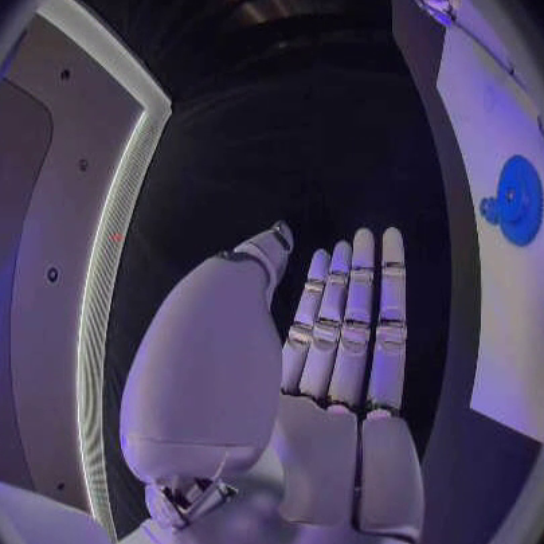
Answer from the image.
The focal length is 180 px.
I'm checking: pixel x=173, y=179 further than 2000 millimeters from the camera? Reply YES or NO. NO
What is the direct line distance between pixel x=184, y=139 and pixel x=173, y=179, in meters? 0.292 meters
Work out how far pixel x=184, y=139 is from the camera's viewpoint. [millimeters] 992 millimeters
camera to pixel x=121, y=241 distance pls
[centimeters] 98.6 centimeters
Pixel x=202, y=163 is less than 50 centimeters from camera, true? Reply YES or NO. NO
